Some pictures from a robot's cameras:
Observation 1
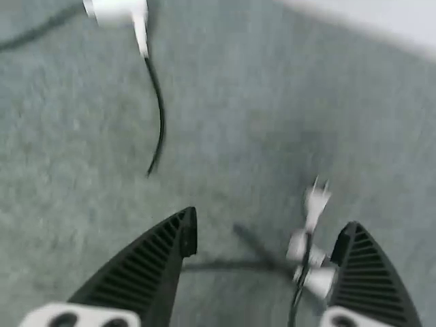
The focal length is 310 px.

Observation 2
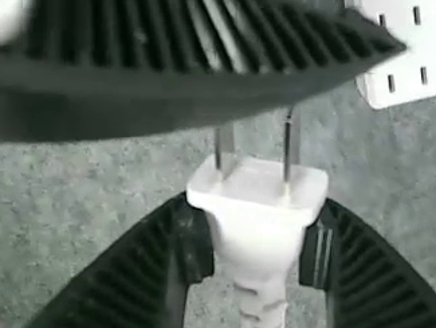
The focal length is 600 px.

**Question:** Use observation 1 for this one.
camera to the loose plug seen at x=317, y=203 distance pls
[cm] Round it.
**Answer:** 32 centimeters

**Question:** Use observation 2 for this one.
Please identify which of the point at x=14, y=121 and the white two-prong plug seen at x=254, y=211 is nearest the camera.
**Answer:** the point at x=14, y=121

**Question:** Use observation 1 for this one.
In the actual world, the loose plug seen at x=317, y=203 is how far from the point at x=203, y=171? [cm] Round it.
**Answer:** 12 centimeters

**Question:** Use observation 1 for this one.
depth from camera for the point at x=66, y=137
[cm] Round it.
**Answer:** 28 centimeters

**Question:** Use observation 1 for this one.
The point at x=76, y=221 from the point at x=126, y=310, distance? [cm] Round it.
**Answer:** 23 centimeters

